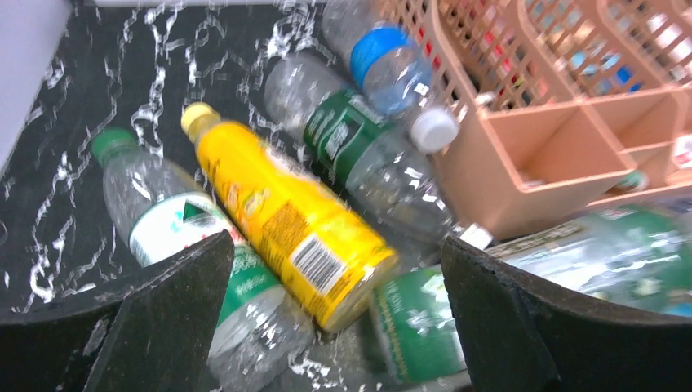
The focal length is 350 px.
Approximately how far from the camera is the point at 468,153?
0.874 feet

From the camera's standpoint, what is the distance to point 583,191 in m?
0.24

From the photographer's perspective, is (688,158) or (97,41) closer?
(688,158)

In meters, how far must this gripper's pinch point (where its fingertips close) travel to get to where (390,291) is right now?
0.07

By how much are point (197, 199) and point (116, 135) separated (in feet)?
0.36

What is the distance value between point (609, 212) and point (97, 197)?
0.38 meters

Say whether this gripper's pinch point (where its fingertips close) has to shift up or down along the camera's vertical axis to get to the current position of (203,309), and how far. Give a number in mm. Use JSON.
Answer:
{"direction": "down", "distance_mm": 19}

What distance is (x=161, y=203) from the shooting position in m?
0.23

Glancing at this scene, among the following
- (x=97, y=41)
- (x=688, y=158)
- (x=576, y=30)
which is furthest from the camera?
(x=97, y=41)

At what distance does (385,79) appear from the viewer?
283 mm

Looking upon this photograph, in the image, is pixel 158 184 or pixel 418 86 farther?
pixel 418 86

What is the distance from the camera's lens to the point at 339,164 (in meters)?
0.27

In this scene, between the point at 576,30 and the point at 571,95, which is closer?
the point at 571,95

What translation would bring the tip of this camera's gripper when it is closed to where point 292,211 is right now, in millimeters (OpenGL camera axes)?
(-28, 11, -77)

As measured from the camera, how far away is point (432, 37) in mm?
297

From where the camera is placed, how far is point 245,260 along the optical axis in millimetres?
213

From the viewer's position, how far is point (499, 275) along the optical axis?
3.78 inches

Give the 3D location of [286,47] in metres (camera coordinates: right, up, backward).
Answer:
(-0.061, 0.174, -0.404)

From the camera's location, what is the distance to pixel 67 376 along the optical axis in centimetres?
6.2

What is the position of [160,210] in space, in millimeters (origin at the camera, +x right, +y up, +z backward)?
(-117, -7, -229)

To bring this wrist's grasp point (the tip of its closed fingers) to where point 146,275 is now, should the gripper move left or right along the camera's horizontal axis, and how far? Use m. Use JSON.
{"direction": "left", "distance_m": 0.052}

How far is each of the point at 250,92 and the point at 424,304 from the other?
27.8 cm

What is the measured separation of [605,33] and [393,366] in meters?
0.34

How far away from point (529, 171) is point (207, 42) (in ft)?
1.21

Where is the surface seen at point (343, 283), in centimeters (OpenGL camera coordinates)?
(0.2, -4.8, -20.1)

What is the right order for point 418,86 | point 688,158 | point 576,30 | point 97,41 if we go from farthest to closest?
1. point 97,41
2. point 576,30
3. point 688,158
4. point 418,86

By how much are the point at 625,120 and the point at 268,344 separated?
325 mm
